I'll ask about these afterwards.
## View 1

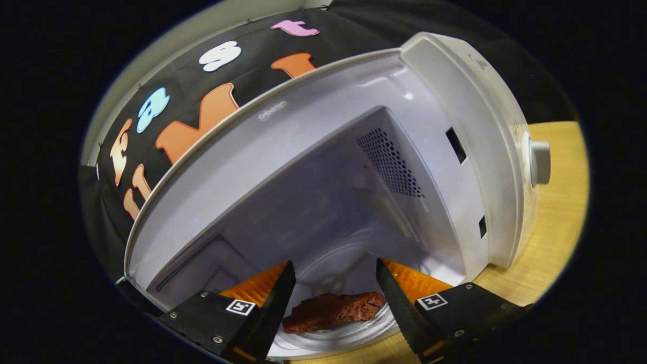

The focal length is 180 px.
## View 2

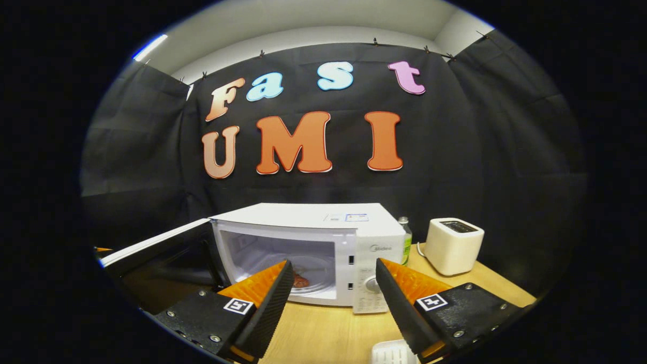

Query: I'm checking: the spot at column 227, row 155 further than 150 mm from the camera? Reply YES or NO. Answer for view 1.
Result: NO
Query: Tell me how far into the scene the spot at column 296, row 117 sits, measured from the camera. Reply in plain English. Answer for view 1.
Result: Relative to the camera, the spot at column 296, row 117 sits at a depth of 67 mm.
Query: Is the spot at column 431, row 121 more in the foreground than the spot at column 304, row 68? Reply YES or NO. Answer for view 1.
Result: YES
